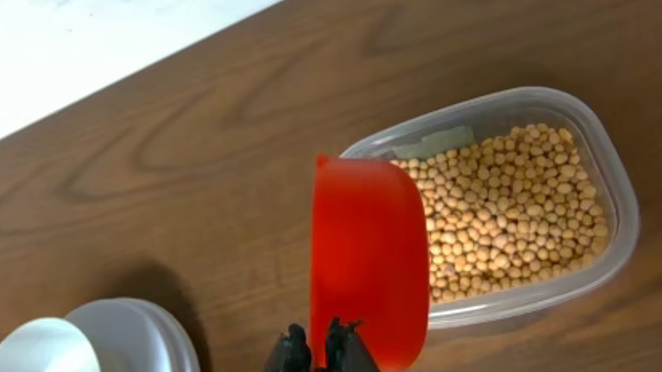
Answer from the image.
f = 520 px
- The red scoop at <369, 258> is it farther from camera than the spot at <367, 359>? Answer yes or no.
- yes
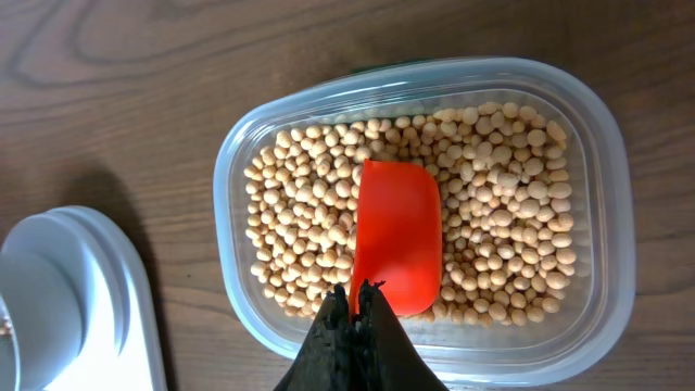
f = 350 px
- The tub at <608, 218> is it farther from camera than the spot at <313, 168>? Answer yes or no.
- no
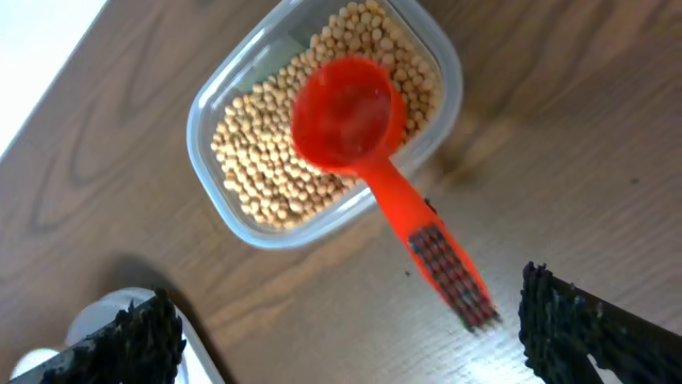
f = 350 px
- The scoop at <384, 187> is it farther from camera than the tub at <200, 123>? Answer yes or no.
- no
